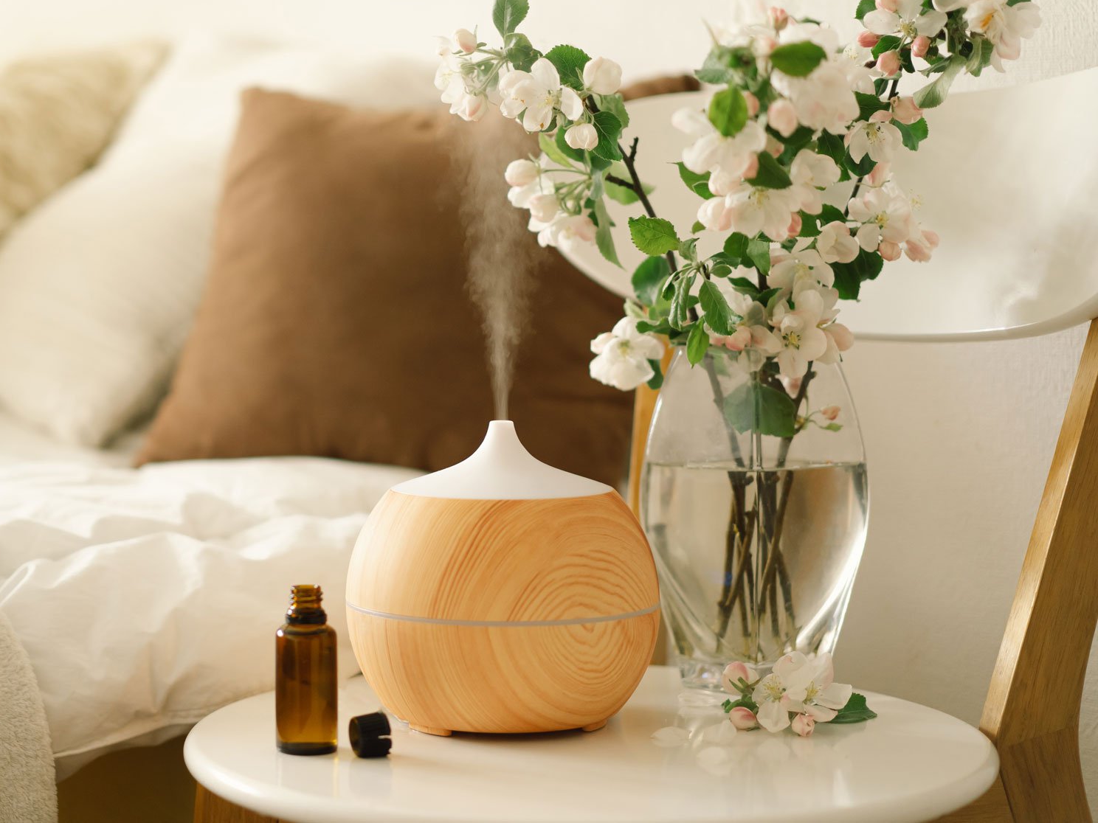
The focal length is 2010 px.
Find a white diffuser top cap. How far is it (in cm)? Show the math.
Location: (502, 473)
Endpoints: (394, 487), (609, 487)
Apparent size = 609 − 394 = 215 px
Actual size ≈ 12.1 cm
Depth = focal length × actual size / apparent size = 2010 × 12.1 / 215 = 113.1 cm
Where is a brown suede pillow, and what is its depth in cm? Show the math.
Location: (373, 308)
Endpoints: (214, 242), (630, 419)
Apparent size = √((630 − 214)² + (419 − 242)²) = 452 px
Actual size ≈ 34.9 cm
Depth = focal length × actual size / apparent size = 2010 × 34.9 / 452 = 155.2 cm
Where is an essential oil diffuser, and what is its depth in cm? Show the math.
Location: (502, 597)
Endpoints: (348, 588), (655, 603)
Apparent size = √((655 − 348)² + (603 − 588)²) = 307 px
Actual size ≈ 16.8 cm
Depth = focal length × actual size / apparent size = 2010 × 16.8 / 307 = 110.0 cm
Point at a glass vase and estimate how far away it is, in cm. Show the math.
Location: (754, 510)
Endpoints: (751, 669), (754, 357)
Apparent size = √((754 − 751)² + (669 − 357)²) = 312 px
Actual size ≈ 18.1 cm
Depth = focal length × actual size / apparent size = 2010 × 18.1 / 312 = 116.6 cm
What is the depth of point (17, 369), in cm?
174.0
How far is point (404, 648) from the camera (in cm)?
110.1
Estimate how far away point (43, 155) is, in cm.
192.8
